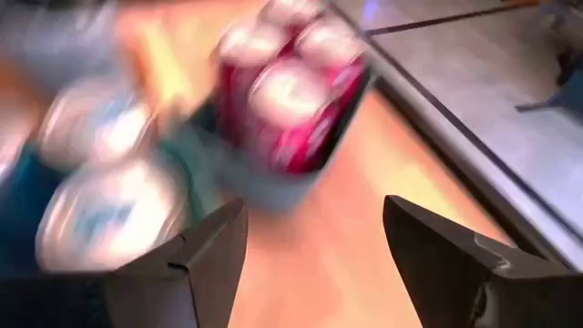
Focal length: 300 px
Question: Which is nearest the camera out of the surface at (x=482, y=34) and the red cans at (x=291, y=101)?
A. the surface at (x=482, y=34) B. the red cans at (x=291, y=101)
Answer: B

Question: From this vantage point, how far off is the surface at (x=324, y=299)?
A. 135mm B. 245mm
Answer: B

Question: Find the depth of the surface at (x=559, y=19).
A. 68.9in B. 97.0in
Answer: B

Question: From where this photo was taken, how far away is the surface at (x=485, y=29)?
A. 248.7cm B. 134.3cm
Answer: A

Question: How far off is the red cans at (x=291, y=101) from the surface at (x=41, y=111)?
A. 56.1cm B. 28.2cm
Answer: B

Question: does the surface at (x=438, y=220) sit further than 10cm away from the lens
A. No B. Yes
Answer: A

